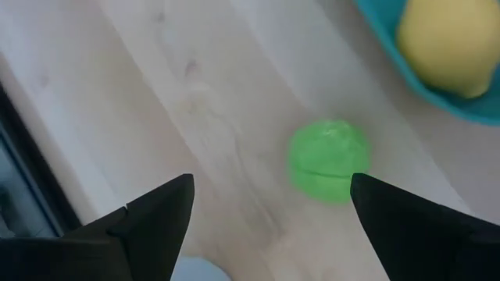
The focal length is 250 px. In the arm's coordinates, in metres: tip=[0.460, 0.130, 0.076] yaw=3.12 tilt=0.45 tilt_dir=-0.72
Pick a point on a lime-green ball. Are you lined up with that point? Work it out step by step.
Lime-green ball: at (328, 159)
Where the gripper would land: (293, 172)
Gap right in the image ≈ 0.020 m
Gap up in the image ≈ 0.008 m
Image right, in the arm's axes = (cos(yaw), sin(yaw)) = (cos(3.12), sin(3.12)) = (-1.000, 0.022)
Image up, in the arm's axes = (-sin(yaw), cos(yaw)) = (-0.022, -1.000)
Move = gap right · image right + gap up · image up = 0.020 · (-1.000, 0.022) + 0.008 · (-0.022, -1.000) = (-0.020, -0.008) m
New position = tip + move = (0.460, 0.130) + (-0.020, -0.008) = (0.440, 0.122) m
Length of the move = √((-0.020)² + (-0.008)²) = 0.022 m
Lined up (within 0.02 m)? 0.022 ≥ 0.02, so no
